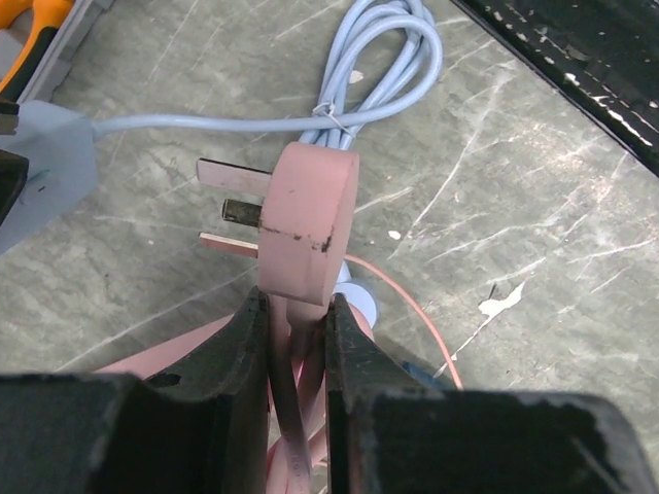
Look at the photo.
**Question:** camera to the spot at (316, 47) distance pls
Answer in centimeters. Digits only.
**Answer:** 29.1

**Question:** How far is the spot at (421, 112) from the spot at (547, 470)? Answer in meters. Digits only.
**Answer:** 0.281

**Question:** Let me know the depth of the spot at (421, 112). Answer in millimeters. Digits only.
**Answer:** 289

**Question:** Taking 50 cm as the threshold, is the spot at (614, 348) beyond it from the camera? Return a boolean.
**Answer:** False

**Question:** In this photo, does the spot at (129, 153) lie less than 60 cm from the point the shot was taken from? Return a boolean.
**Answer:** True

